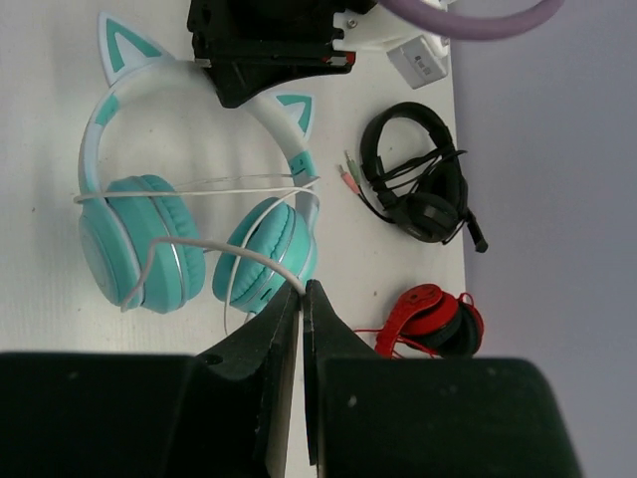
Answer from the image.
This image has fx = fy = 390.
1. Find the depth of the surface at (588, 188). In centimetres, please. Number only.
51.8
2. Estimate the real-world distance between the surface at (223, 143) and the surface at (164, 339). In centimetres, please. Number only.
20.2
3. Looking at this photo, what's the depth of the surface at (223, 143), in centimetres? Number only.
40.4
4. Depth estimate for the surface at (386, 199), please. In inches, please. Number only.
20.0
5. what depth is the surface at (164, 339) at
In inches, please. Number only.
14.2
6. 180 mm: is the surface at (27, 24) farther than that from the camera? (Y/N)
Y
